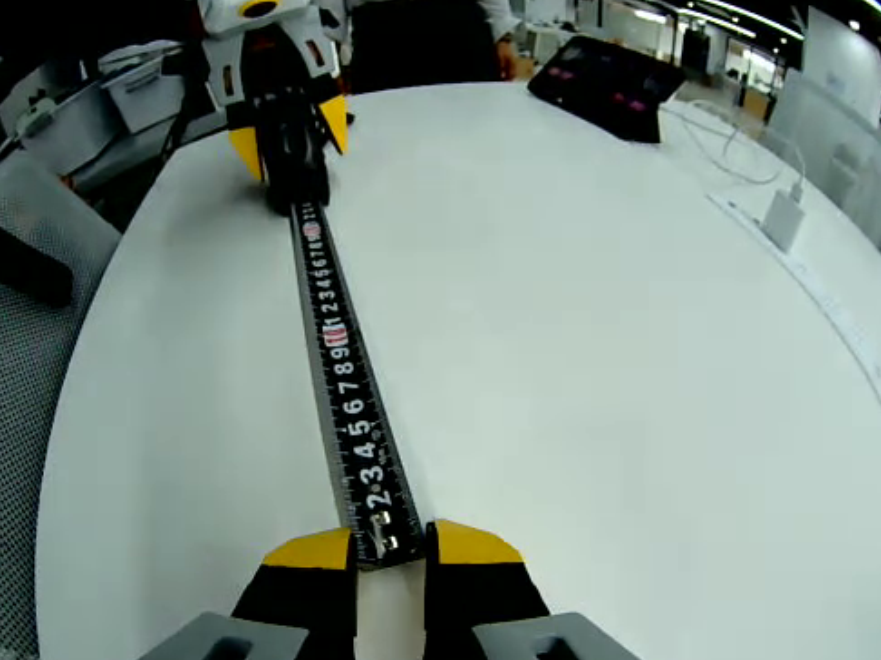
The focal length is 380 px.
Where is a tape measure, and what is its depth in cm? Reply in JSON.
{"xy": [365, 465], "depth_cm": 13.8}
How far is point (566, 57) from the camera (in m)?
0.436
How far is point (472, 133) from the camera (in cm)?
36.8
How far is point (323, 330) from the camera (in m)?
0.188
